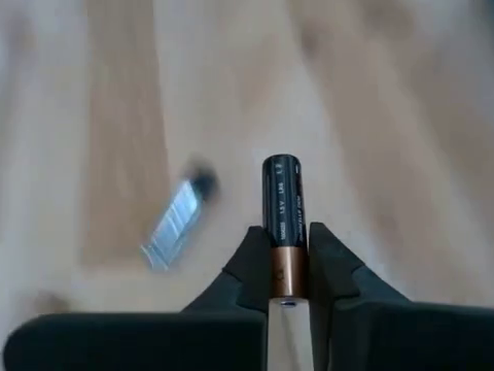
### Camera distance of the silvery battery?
156 millimetres.

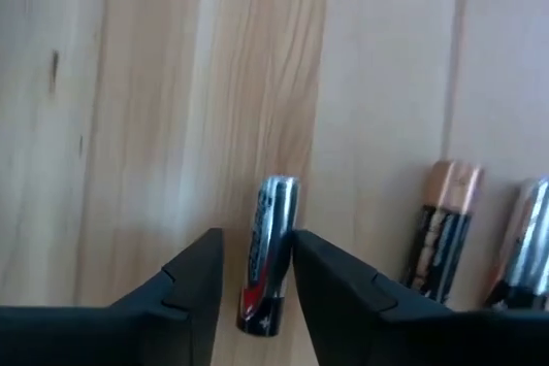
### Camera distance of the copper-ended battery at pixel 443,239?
100 millimetres.

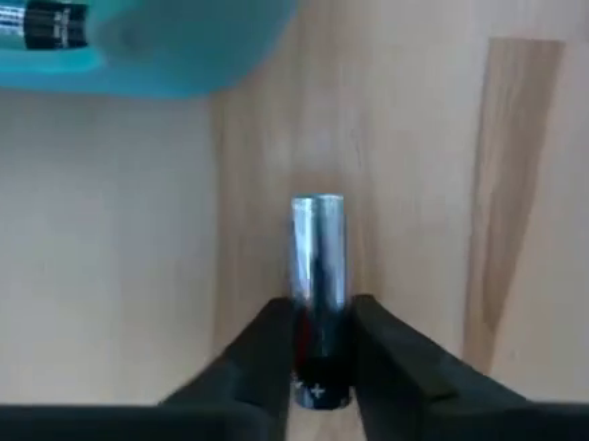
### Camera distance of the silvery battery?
90 millimetres.

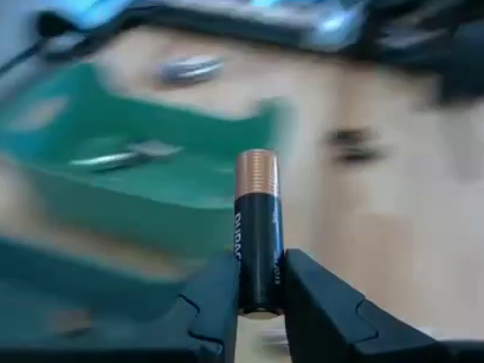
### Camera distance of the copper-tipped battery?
100 millimetres.

